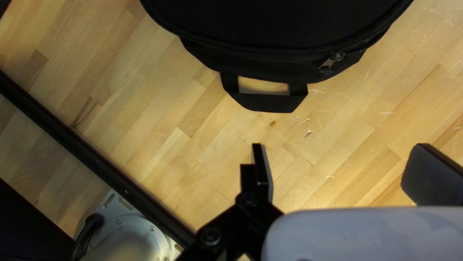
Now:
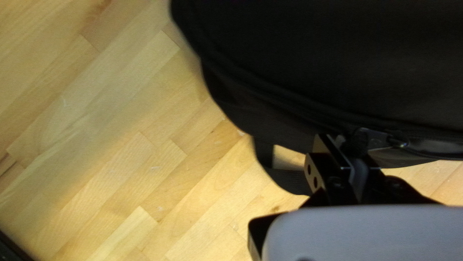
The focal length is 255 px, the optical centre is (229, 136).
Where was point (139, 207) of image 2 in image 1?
[176, 128]
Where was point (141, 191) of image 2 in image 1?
[177, 116]
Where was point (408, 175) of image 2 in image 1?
[379, 90]
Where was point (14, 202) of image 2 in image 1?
[98, 129]
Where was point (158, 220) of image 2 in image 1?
[190, 136]
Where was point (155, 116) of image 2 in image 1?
[181, 62]
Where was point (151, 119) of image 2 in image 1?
[179, 64]
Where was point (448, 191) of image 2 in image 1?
[414, 100]
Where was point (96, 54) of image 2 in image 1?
[138, 22]
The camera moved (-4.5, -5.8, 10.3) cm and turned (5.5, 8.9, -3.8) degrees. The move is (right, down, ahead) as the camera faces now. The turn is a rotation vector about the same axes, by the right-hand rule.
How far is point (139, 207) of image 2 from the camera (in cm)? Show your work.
In image 1: (176, 128)
Lens distortion: small
Without the rotation = (176, 128) rotated by (-5.5, -8.9, 3.8) degrees = (133, 148)
Shift in y = 148 - 207 = -59 px
Pixels from centre = 148 - 136 = 12 px
Depth = (focal length * move down - pixels from centre * move ahead) / shift = (255 * (-5.8) - 12 * 10.3) / (-59) = (-1479 - 123.6) / (-59) = -1602.6 / (-59) = 27.2 cm
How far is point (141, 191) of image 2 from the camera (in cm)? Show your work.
In image 1: (177, 116)
Lens distortion: small
Without the rotation = (177, 116) rotated by (-5.5, -8.9, 3.8) degrees = (135, 135)
Shift in y = 135 - 191 = -56 px
Pixels from centre = 135 - 136 = -1 px
Depth = (focal length * move down - pixels from centre * move ahead) / shift = (255 * (-5.8) - (-1) * 10.3) / (-56) = (-1479 - (-10.3)) / (-56) = -1468.7 / (-56) = 26.2 cm
